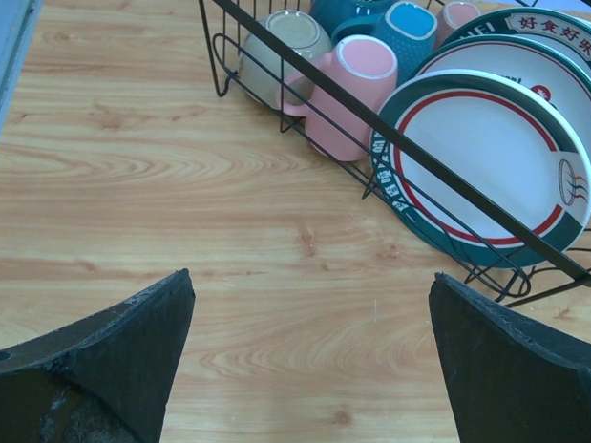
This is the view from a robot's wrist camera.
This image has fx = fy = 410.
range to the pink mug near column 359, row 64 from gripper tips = 27.6 cm
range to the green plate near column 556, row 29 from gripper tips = 34.3 cm
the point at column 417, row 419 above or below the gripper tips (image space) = below
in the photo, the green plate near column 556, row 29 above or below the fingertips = above
